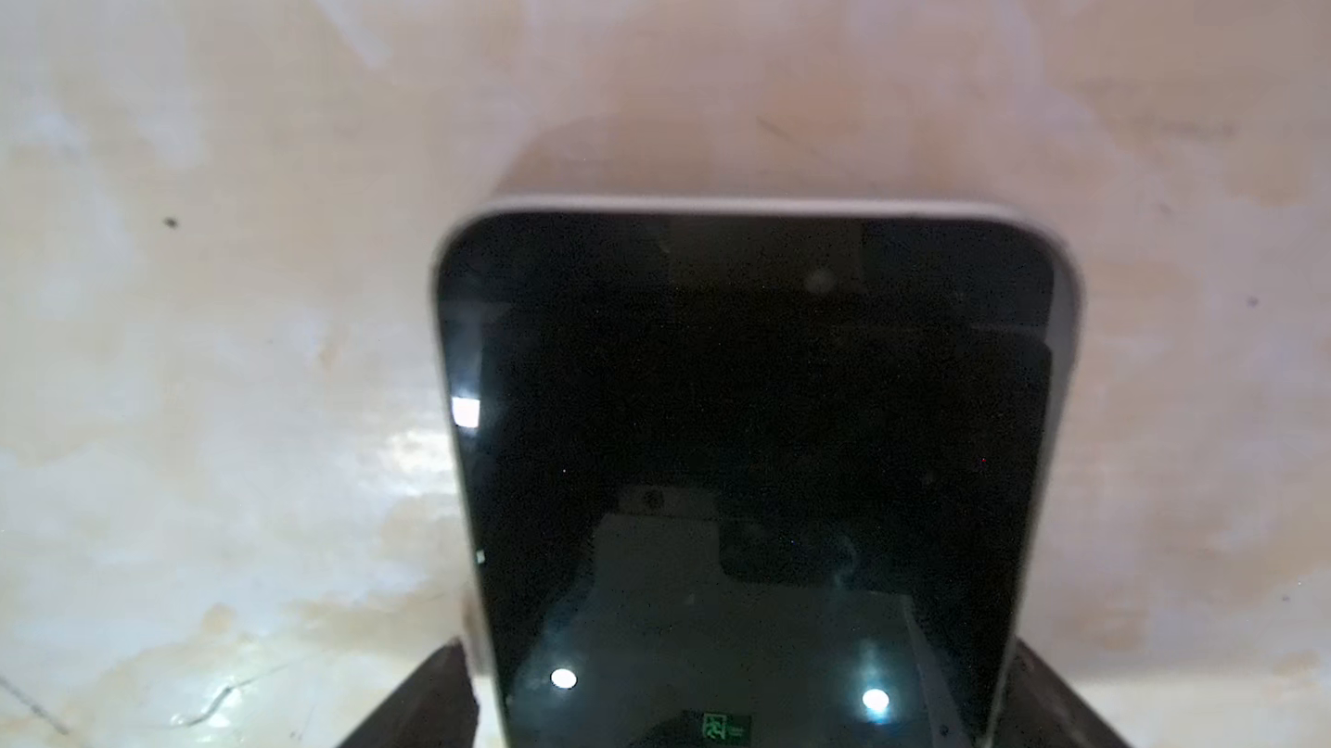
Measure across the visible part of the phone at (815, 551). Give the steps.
Real size ≈ 7.2 cm
Edge pixels: (470, 551), (1027, 551)
Apparent size = 1027 - 470 = 557 px
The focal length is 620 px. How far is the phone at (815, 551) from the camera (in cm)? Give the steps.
Depth = focal length · real size / apparent size = 620 · 7.2 / 557 = 8.0 cm
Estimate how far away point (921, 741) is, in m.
0.090
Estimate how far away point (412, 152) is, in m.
0.073
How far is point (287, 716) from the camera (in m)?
0.105
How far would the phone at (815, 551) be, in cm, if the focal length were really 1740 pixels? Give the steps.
Depth = focal length · real size / apparent size = 1740 · 7.2 / 557 = 22.5 cm
